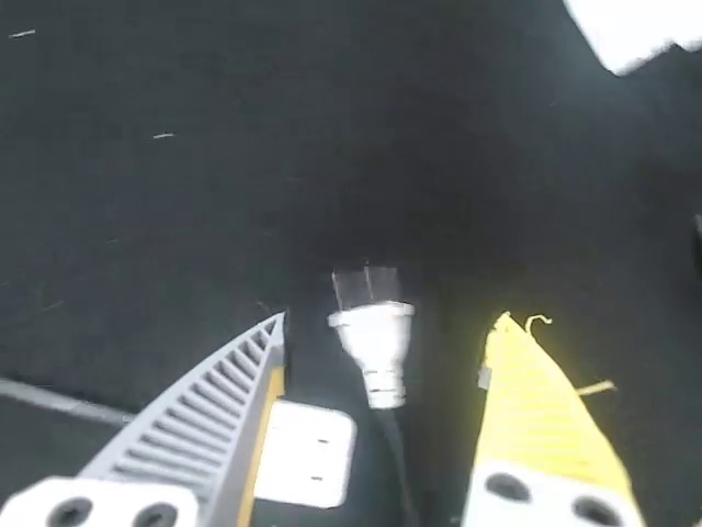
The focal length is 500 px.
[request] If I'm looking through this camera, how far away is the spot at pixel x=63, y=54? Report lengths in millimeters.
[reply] about 208 millimeters
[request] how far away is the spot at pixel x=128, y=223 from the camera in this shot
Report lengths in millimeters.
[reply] about 197 millimeters
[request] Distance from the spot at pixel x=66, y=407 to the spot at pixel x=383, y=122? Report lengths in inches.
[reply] about 6.6 inches
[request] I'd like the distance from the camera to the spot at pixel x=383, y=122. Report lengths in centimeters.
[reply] about 21.8 centimeters
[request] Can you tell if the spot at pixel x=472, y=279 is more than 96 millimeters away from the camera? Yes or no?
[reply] yes
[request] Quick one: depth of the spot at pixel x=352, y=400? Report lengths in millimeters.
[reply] about 193 millimeters
